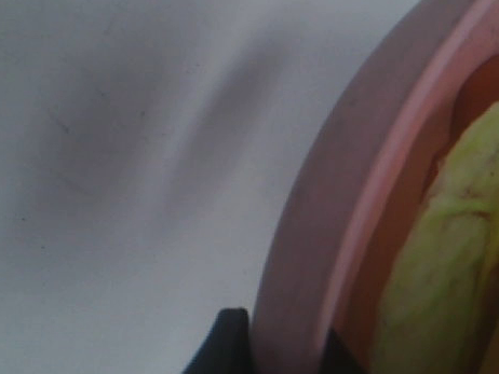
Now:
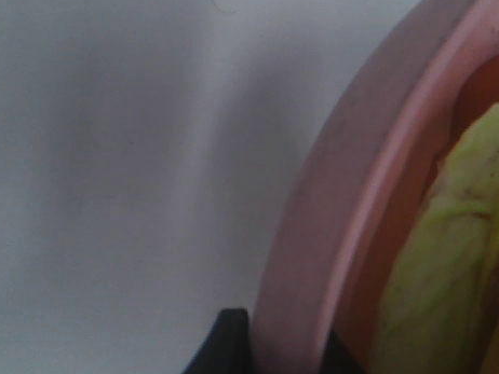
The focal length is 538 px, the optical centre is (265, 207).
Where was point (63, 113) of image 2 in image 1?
[246, 152]
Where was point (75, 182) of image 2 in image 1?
[234, 201]
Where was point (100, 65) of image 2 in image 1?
[279, 128]
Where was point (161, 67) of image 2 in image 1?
[311, 143]
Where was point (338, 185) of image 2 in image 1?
moved
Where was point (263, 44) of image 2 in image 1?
hidden
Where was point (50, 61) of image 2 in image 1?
[252, 116]
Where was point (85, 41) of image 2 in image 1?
[276, 110]
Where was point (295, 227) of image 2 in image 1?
moved
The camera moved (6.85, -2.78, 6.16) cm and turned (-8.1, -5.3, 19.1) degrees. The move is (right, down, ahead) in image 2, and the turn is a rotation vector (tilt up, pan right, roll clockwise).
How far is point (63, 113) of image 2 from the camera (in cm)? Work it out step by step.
Match in image 1: (246, 152)
Lens distortion: small
Without the rotation = (246, 152) rotated by (8.1, 5.3, -19.1) degrees = (265, 76)
Shift in x = 265 - 63 = 202 px
Pixels from centre = 265 - 265 = 0 px
Depth = (focal length × move right - pixels from centre × move ahead) / shift = (538 × 6.85 - 0 × 6.16) / 202 = (3685.3 - 0) / 202 = 3685.3 / 202 = 18.2 cm
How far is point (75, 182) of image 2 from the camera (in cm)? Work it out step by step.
Match in image 1: (234, 201)
Lens distortion: small
Without the rotation = (234, 201) rotated by (8.1, 5.3, -19.1) degrees = (270, 128)
Shift in x = 270 - 75 = 195 px
Pixels from centre = 270 - 265 = 5 px
Depth = (focal length × move right - pixels from centre × move ahead) / shift = (538 × 6.85 - 5 × 6.16) / 195 = (3685.3 - 30.8) / 195 = 3654.5 / 195 = 18.7 cm
